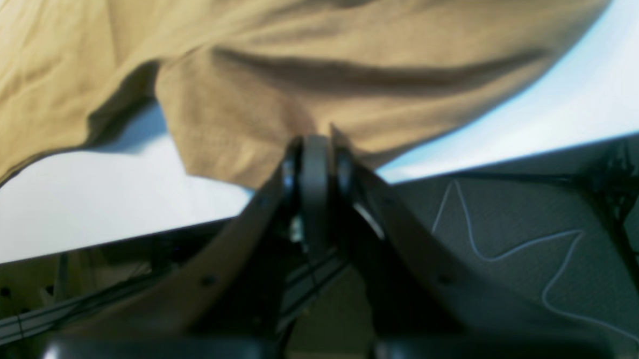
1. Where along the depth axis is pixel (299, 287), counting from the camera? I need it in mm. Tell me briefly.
Estimated at 437mm.
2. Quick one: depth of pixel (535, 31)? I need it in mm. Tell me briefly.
It's roughly 87mm from the lens.
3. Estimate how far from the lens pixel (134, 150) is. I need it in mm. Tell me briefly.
Looks like 184mm.
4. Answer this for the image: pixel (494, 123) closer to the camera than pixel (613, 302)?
yes
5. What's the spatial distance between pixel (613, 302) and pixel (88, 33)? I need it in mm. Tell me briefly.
They're about 987mm apart.
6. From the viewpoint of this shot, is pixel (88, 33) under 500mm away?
yes
